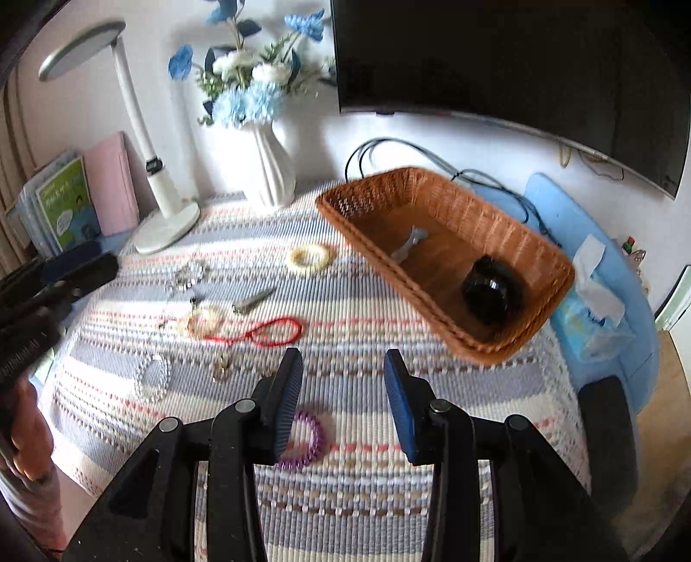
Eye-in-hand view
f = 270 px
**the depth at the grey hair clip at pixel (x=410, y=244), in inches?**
12.0 in.

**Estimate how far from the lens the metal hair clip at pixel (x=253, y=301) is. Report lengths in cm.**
30.0 cm.

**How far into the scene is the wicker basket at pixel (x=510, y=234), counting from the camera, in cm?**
27.8 cm.

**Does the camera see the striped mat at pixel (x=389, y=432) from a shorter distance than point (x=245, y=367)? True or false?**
True.

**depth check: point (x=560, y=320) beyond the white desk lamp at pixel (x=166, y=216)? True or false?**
False.

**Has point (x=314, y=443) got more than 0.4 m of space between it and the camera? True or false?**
False.

